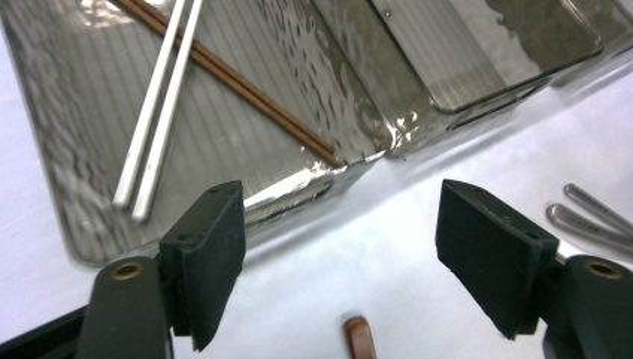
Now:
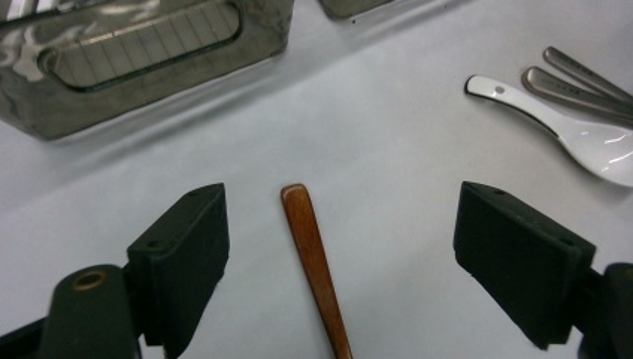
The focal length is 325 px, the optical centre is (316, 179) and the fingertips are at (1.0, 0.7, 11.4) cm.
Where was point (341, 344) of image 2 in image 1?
out of view
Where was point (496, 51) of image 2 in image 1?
[524, 187]
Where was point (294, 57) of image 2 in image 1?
[355, 192]
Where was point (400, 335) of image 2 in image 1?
out of view
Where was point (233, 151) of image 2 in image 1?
[303, 282]
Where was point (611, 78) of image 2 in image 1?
[623, 214]
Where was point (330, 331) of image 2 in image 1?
out of view
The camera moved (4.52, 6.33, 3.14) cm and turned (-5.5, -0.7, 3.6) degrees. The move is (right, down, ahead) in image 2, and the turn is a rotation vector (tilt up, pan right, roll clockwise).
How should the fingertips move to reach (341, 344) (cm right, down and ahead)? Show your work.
Match in image 1: out of view, so can't triangulate
Depth ≈ 17.2 cm
Right of the camera = (x - centre x) · depth / focal length = (341 - 316) · 17.2 / 325 = 1.3 cm
Down from the camera = (y - centre y) · depth / focal length = (344 - 179) · 17.2 / 325 = 8.7 cm
From the fingertips = (right, down, depth) - fingertips = (1.3, 8.7, 17.2) - (1.0, 0.7, 11.4) = (0.3, 8.0, 5.8) cm
Would the fingertips close on that exact spot? no
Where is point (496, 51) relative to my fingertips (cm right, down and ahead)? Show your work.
Match in image 1: (524, 187)
Lens distortion: small
Without the rotation = (524, 187) rotated by (5.5, 0.7, -3.6) degrees = (530, 142)
Shift in y = 142 - 51 = 91 px
Pixels from centre = 142 - 179 = -37 px
Depth = (focal length · move down - pixels from centre · move ahead) / shift = (325 · 6.33 - (-37) · 3.14) / 91 = (2057.25 - (-116.18)) / 91 = 2173.43 / 91 = 23.9 cm
Right of the camera ≈ 13.3 cm
Down from the camera ≈ -9.6 cm
From the fingertips = (right, down, depth) - fingertips = (13.3, -9.6, 23.9) - (1.0, 0.7, 11.4) = (12.3, -10.3, 12.5) cm
Would the fingertips close on that exact spot? no
